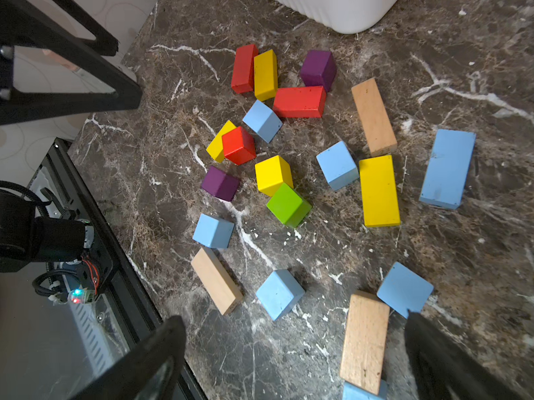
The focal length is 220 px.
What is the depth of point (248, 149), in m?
0.273
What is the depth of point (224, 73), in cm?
34.6
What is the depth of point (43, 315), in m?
0.389
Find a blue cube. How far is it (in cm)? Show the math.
Position in the image: (279, 294)
Edge pixels: (263, 306), (295, 279)
Size in pixels = sqrt((295 - 263)^2 + (306 - 279)^2) = 42 px
Actual size: about 3.8 cm
Distance from the camera = focal length * actual size / size in pixels = 220 * 3.8 / 42 = 19.9 cm
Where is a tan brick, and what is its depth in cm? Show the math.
Position in the image: (364, 342)
Edge pixels: (344, 339), (385, 345)
Size in pixels = sqrt((385 - 344)^2 + (345 - 339)^2) = 41 px
Actual size: about 3.0 cm
Distance from the camera = focal length * actual size / size in pixels = 220 * 3.0 / 41 = 16.1 cm
